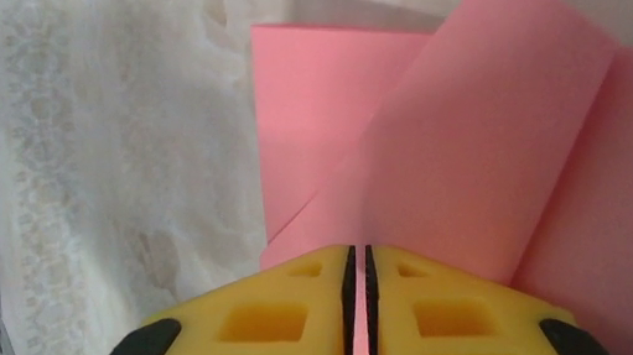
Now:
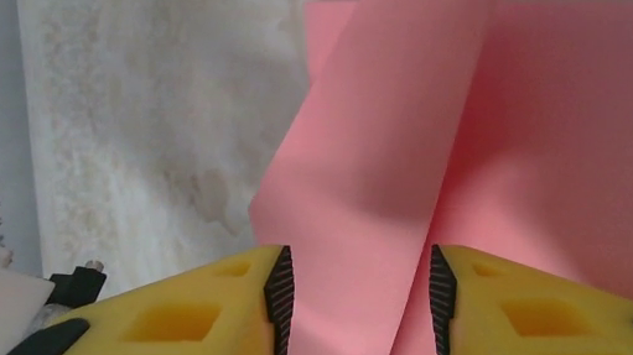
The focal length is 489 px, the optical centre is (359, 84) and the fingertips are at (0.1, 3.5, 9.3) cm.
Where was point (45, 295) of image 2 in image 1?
out of view
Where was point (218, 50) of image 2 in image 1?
[171, 98]
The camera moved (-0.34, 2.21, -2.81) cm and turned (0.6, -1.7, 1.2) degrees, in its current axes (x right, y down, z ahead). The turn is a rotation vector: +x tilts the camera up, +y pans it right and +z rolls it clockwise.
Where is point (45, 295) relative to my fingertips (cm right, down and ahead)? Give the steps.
In image 1: out of view, so can't triangulate
Estimated depth ≈ 11.6 cm
Right of the camera ≈ -7.6 cm
Down from the camera ≈ 5.1 cm
From the fingertips = (right, down, depth) - fingertips = (-7.6, 5.1, 11.6) - (0.1, 3.5, 9.3) = (-7.7, 1.6, 2.3) cm
Is that point where the fingertips would close? no
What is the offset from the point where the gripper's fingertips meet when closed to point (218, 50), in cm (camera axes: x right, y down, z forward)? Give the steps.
In image 1: (171, 98)
Lens distortion: small
Corrected for the turn = (171, 98) rotated by (-0.6, 1.7, -1.2) degrees = (188, 107)
Parallax in y = 107 - 50 = 57 px
Pixels from centre = 107 - 84 = 23 px
Depth = (focal length × move down - pixels from centre × move ahead) / parallax = (489 × 2.21 - 23 × (-2.81)) / 57 = (1080.69 - (-64.63)) / 57 = 1145.32 / 57 = 20.1 cm
Right of the camera = (x - centre x) × depth / focal length = (218 - 359) × 20.1 / 489 = -5.8 cm
Down from the camera = (y - centre y) × depth / focal length = (50 - 84) × 20.1 / 489 = -1.4 cm
From the fingertips = (right, down, depth) - fingertips = (-5.8, -1.4, 20.1) - (0.1, 3.5, 9.3) = (-5.9, -4.9, 10.8) cm
Is that point where the fingertips would close? no
